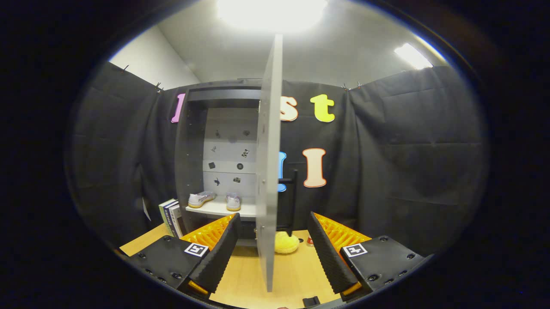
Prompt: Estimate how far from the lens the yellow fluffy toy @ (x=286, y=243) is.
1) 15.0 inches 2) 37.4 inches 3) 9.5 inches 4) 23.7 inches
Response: 4

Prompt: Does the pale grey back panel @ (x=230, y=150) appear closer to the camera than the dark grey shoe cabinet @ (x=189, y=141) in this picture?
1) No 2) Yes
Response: 1

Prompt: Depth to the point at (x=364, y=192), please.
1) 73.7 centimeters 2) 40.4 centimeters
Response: 1

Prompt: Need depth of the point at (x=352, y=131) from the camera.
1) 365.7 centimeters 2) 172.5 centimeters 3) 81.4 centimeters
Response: 3

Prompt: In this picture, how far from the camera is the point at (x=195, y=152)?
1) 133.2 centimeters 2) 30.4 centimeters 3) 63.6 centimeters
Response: 3

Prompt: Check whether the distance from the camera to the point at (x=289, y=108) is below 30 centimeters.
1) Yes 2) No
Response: 2

